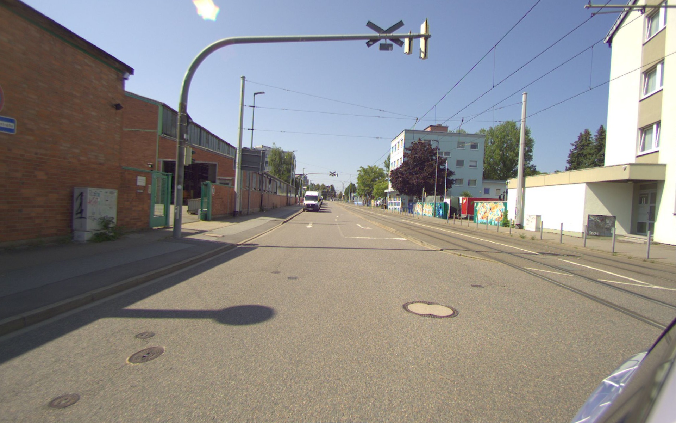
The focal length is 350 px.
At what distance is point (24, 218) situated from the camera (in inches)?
309

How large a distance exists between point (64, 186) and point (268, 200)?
30.6 m

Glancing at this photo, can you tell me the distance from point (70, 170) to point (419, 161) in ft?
159

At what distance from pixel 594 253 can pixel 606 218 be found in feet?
26.2

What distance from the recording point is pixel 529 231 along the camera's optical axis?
2152 centimetres

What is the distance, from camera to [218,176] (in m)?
26.1

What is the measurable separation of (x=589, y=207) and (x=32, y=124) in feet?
75.2

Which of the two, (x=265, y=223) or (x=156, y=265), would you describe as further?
(x=265, y=223)

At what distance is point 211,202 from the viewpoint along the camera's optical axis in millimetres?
19444

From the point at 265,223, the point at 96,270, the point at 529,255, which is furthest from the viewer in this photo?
the point at 265,223

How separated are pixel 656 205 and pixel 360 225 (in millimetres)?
15221

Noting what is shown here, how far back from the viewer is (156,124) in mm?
26027

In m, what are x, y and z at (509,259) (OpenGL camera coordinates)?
(4.82, -1.38, -9.59)

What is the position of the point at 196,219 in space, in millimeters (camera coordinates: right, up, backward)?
(-7467, -613, -19107)

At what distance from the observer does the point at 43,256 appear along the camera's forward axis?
700 cm

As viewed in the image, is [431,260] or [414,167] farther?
[414,167]

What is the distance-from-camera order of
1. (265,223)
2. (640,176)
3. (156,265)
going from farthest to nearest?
(265,223) → (640,176) → (156,265)

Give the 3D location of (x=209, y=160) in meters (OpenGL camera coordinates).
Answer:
(-9.26, 3.36, -26.13)

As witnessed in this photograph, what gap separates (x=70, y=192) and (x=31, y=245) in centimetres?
165

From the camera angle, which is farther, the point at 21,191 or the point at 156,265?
the point at 21,191

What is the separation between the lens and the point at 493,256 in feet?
33.3

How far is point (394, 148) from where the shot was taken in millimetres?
72310

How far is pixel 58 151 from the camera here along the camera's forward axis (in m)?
8.65
